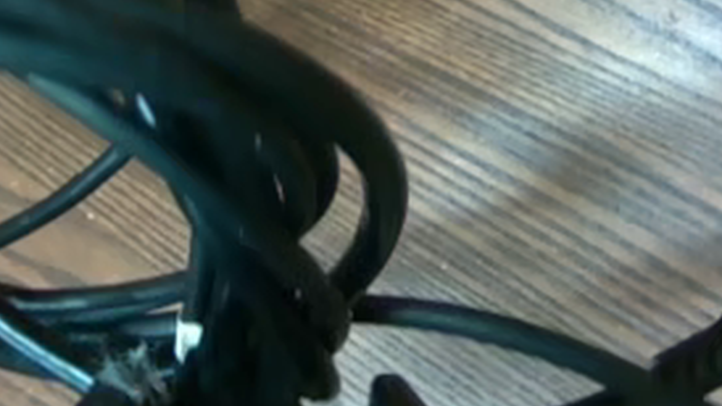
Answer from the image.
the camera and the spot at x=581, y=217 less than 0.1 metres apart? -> No.
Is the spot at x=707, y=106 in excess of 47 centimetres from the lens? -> No.
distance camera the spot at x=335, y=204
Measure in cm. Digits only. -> 23.3
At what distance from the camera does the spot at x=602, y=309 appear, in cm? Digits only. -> 21.2
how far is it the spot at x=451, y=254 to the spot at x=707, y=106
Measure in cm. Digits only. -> 6.9
